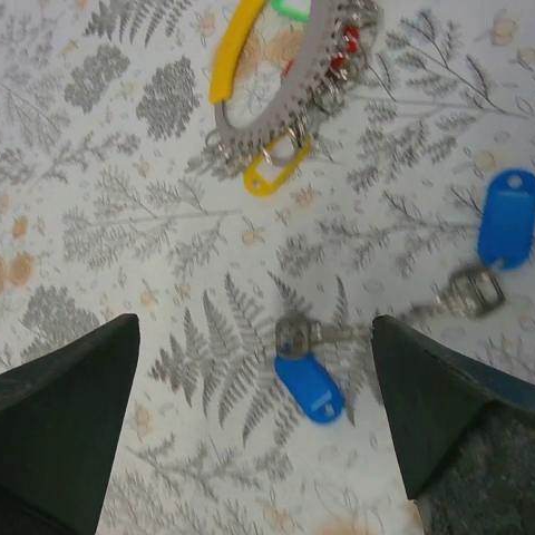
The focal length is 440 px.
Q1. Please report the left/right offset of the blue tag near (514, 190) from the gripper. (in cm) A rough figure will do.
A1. right by 12cm

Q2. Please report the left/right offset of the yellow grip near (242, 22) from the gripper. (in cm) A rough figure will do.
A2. left by 1cm

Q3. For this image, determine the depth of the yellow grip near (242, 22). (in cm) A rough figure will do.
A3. around 29cm

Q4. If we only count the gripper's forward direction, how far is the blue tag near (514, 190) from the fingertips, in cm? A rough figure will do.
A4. around 8cm

